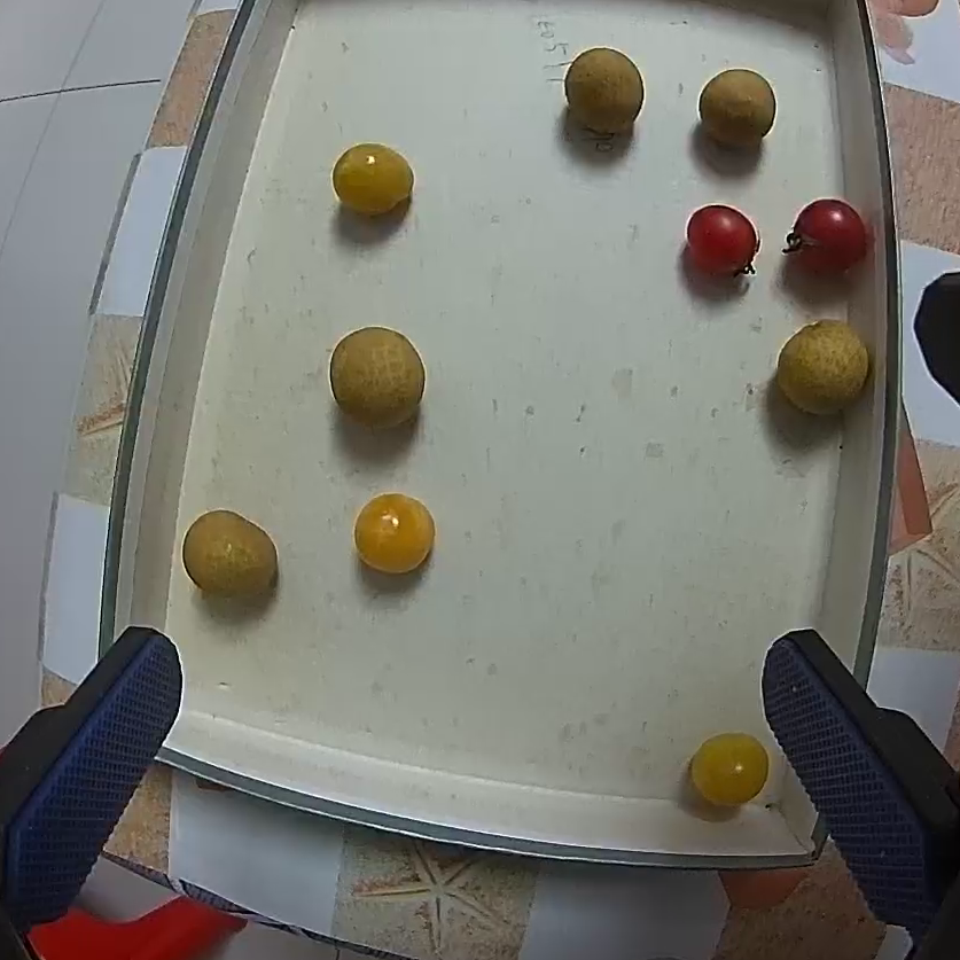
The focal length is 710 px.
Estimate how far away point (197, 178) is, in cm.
19.9
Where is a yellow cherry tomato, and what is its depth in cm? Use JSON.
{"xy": [396, 529], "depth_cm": 18.8}
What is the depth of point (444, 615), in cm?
20.0
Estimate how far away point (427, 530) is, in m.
0.193
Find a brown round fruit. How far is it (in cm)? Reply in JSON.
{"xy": [377, 374], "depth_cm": 18.6}
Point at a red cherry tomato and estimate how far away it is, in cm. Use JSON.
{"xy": [829, 239], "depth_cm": 18.2}
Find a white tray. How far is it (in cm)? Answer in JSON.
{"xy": [638, 514], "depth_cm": 19.7}
